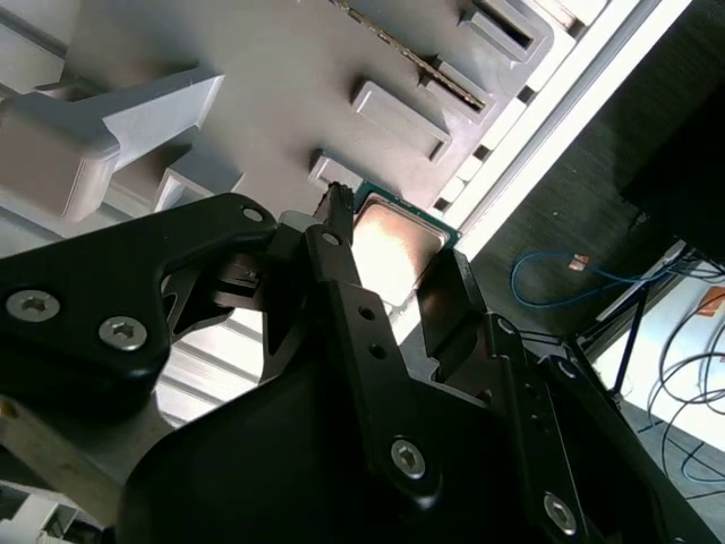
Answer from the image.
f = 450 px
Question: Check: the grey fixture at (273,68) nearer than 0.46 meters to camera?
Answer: Yes.

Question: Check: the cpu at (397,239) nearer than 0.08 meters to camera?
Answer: No.

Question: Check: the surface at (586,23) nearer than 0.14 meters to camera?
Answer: No.

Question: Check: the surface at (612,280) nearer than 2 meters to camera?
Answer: Yes.

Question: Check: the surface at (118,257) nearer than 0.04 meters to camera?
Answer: No.

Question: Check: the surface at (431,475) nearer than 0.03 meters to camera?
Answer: No.

